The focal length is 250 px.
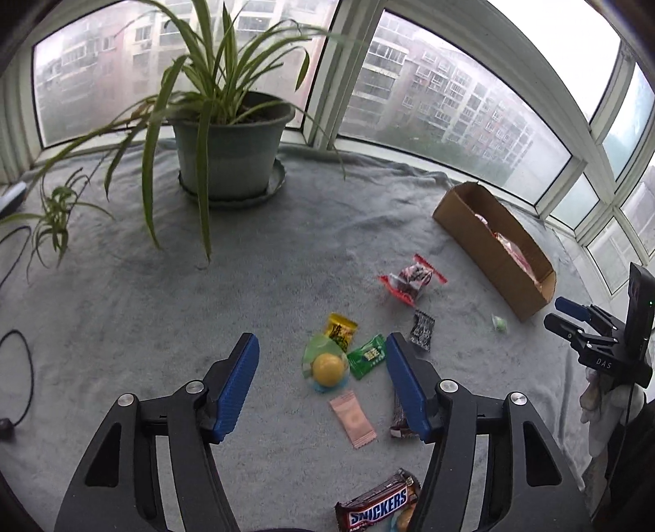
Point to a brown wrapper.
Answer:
[399,413]

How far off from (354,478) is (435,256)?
29.5 centimetres

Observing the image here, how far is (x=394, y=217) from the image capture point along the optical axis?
35.4cm

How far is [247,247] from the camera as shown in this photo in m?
0.258

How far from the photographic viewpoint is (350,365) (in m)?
0.211

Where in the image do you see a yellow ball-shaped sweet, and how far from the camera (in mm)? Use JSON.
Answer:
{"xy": [327, 369], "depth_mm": 189}

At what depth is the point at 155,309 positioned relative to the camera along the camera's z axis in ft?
0.625

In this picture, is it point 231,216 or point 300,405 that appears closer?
point 300,405

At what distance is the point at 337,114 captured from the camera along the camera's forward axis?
368 mm

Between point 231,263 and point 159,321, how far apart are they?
0.305 feet

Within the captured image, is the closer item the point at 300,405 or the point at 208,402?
the point at 208,402

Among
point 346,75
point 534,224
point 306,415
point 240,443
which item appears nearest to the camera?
point 240,443

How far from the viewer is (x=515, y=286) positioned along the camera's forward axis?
30.3 cm

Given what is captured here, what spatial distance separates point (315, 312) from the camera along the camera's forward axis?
235mm

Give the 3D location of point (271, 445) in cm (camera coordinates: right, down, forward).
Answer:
(-3.9, 13.2, 15.5)

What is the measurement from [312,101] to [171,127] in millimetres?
262

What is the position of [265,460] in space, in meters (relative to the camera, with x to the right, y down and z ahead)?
(-0.043, 0.142, 0.146)

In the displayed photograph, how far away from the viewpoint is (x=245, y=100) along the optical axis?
0.886 feet

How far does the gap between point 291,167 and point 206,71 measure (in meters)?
0.218
